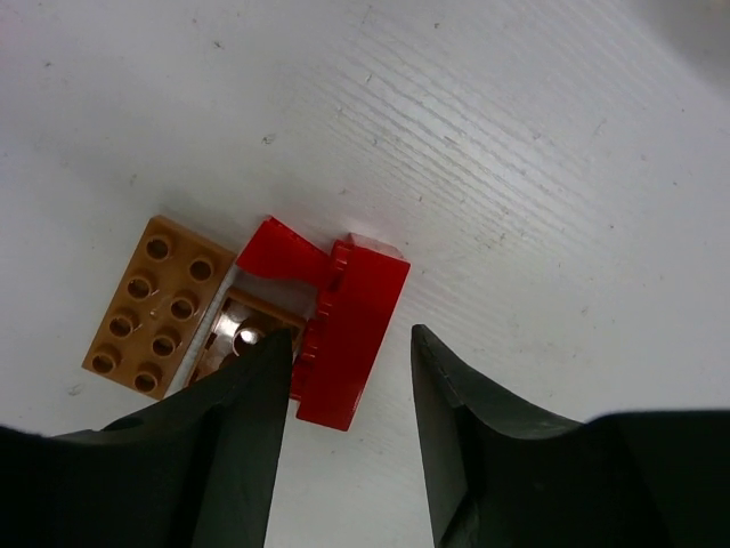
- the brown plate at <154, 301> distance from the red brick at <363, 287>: 7.7 cm
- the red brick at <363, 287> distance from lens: 14.8 cm
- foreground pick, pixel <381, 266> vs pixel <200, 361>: pixel <381, 266>
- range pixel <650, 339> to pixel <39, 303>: 25.0 cm
